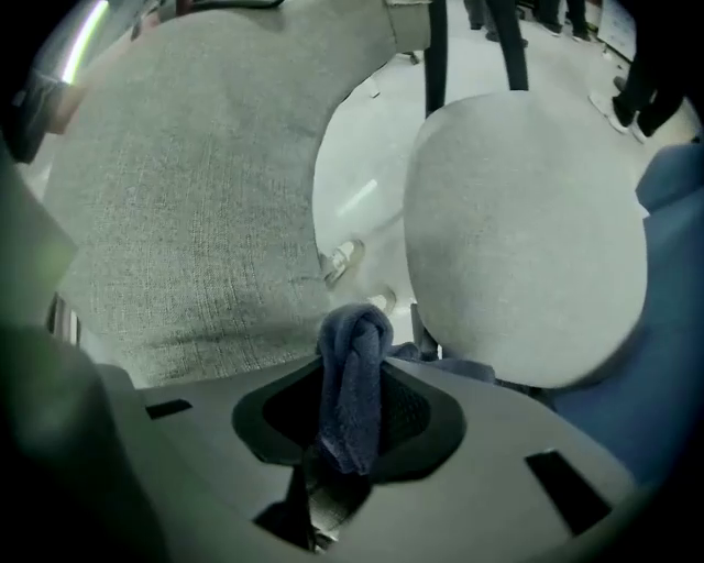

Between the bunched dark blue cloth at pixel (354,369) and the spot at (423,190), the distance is 206 millimeters.
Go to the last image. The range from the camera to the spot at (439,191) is 168 millimeters.
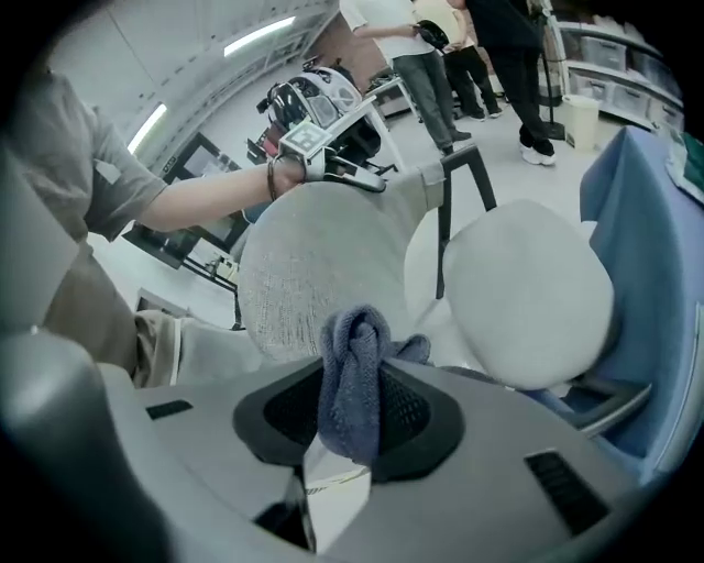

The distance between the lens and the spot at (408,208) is 336 millimeters.
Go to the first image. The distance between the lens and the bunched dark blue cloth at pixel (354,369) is 77 millimeters.
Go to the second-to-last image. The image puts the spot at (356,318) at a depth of 84 millimeters.
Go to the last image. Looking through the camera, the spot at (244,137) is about 2715 millimeters away.
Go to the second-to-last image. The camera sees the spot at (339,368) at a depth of 80 millimeters.
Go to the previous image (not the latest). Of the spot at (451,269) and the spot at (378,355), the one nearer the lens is the spot at (378,355).
